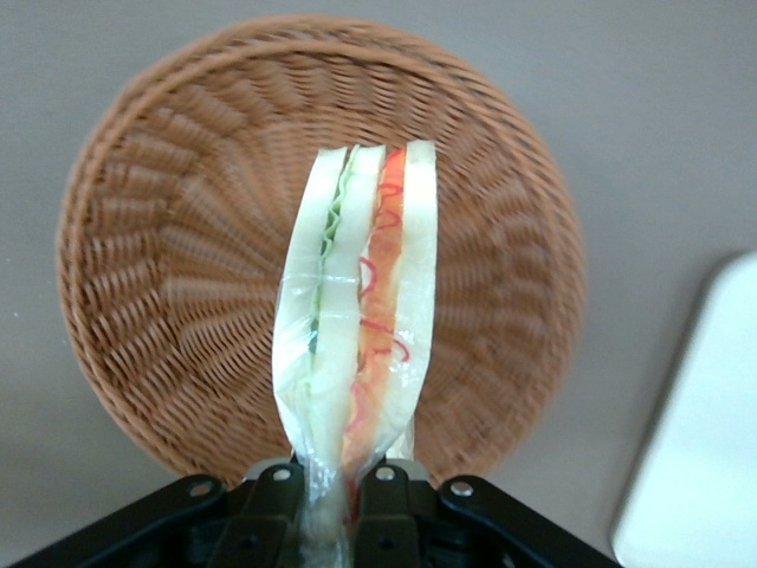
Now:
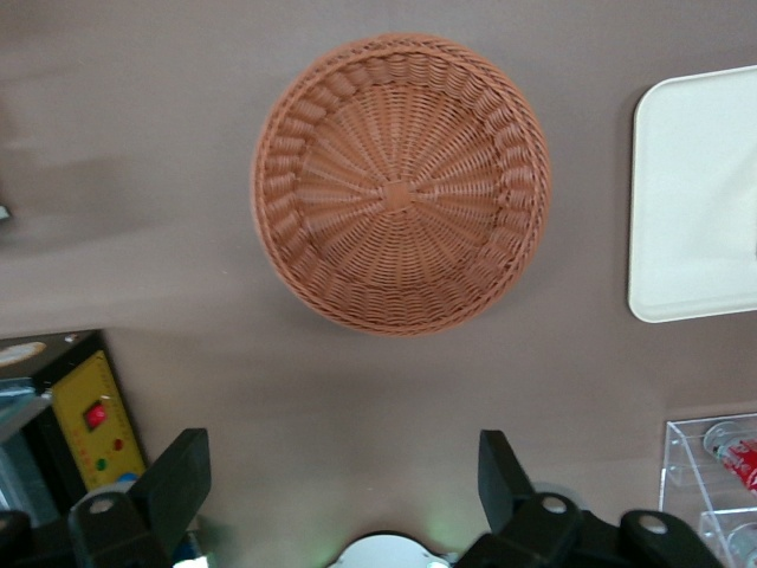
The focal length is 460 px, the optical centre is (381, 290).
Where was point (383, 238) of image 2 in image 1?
hidden
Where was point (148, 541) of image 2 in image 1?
on the gripper
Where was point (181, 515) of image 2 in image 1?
on the gripper
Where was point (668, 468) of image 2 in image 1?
out of view
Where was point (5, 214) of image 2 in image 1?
out of view
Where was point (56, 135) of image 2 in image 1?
out of view
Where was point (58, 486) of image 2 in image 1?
out of view
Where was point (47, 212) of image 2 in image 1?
out of view
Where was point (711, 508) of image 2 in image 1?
out of view
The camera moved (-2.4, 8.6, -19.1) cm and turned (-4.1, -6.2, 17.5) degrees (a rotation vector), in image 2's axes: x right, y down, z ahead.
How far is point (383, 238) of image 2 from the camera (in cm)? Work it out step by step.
In image 1: hidden, so can't triangulate
Depth by eye ≈ 50.9 cm
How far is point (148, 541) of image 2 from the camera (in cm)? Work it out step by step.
In image 1: it moves with the camera, so can't triangulate
Depth by eye ≈ 8.8 cm
